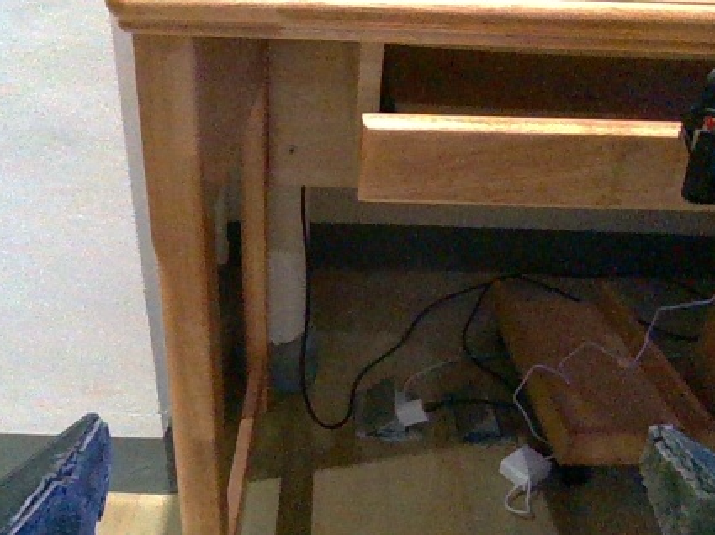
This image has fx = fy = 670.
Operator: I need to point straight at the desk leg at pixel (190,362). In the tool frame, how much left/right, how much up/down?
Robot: 4.0 inches to the left; 8.7 inches down
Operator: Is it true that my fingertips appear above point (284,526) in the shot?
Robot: yes
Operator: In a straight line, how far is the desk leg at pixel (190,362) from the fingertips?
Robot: 16.4 inches
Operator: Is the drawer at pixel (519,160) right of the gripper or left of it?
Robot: right
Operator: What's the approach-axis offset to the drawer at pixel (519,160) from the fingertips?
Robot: 10.6 inches
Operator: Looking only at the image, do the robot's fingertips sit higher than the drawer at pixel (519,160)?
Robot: no
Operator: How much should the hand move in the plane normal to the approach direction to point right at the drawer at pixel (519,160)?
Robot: 3.9 inches to the right; 1.7 inches down
